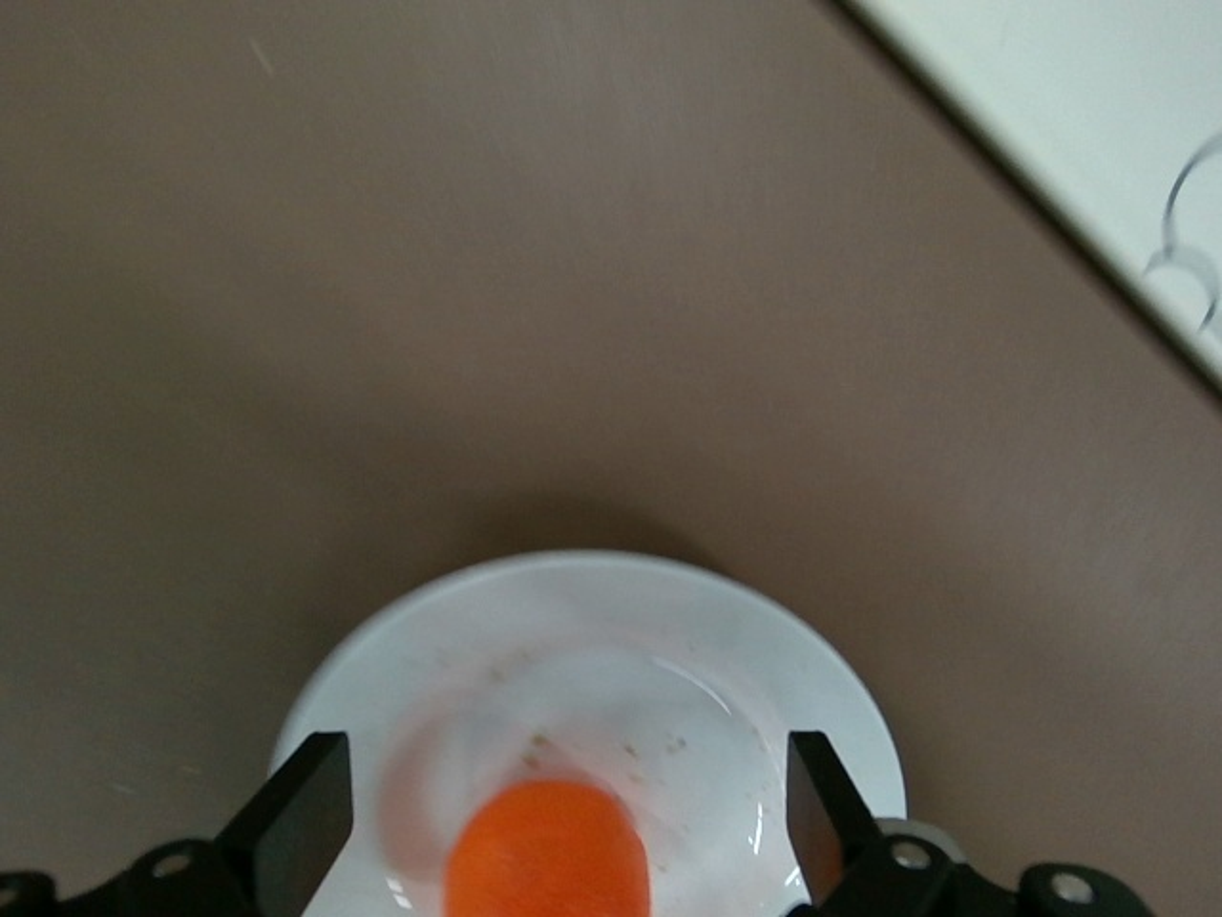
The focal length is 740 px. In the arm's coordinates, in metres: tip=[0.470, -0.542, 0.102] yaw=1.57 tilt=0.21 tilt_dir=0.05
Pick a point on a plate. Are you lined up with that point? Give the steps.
Plate: pixel (652, 679)
Going straight down, the gripper lands at: (583, 575)
Offset right in the picture ~ 0.024 m
Offset up in the picture ~ -0.054 m
Picture right, in the arm's axes = (cos(yaw), sin(yaw)) = (cos(1.57), sin(1.57)) = (0.001, 1.000)
Picture up, in the arm's axes = (-sin(yaw), cos(yaw)) = (-1.000, 0.001)
Move = offset right * picture right + offset up * picture up = 0.024 * (0.001, 1.000) + (-0.054) * (-1.000, 0.001) = (0.054, 0.024) m
Goal = tip + move = (0.470, -0.542) + (0.054, 0.024) = (0.524, -0.518) m
Length of the move = sqrt(0.054**2 + 0.024**2) = 0.059 m
Lined up (within 0.02 m)? 0.059 >= 0.02, so no
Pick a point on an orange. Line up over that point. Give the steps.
Orange: pixel (554, 849)
Going straight down, the gripper lands at: (583, 575)
Offset right in the picture ~ -0.012 m
Offset up in the picture ~ -0.097 m
Picture right, in the arm's axes = (cos(yaw), sin(yaw)) = (cos(1.57), sin(1.57)) = (0.001, 1.000)
Picture up, in the arm's axes = (-sin(yaw), cos(yaw)) = (-1.000, 0.001)
Move = offset right * picture right + offset up * picture up = -0.012 * (0.001, 1.000) + (-0.097) * (-1.000, 0.001) = (0.097, -0.012) m
Goal = tip + move = (0.470, -0.542) + (0.097, -0.012) = (0.567, -0.554) m
Length of the move = sqrt(0.097**2 + (-0.012)**2) = 0.098 m
Lined up before the move (within 0.02 m)? 0.098 >= 0.02, so no
